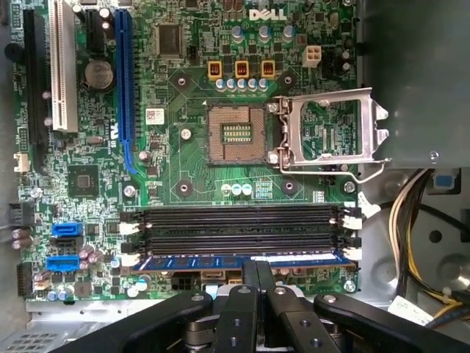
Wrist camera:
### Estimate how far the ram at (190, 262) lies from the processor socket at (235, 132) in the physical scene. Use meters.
0.093m

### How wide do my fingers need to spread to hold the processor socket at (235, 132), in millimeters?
39mm

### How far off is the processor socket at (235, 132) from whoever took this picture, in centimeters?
20.4cm

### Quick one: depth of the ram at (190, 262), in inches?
7.5in

